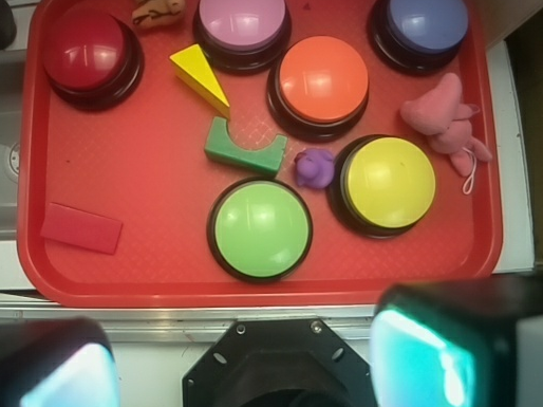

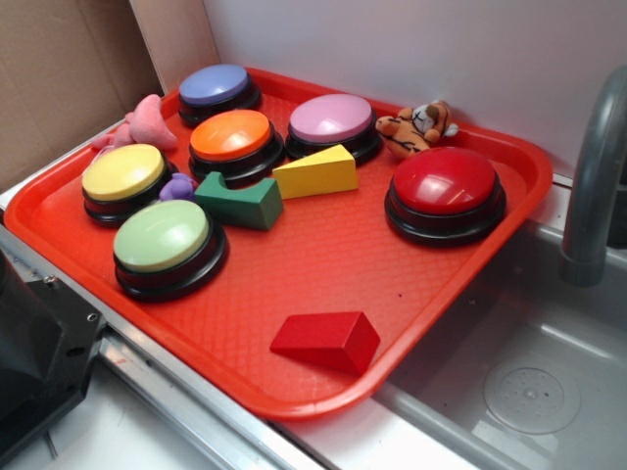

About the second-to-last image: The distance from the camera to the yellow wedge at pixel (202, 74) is 272 millimetres.
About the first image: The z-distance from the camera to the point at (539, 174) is 318 millimetres.
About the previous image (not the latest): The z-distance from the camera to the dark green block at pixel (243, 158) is 267 millimetres.
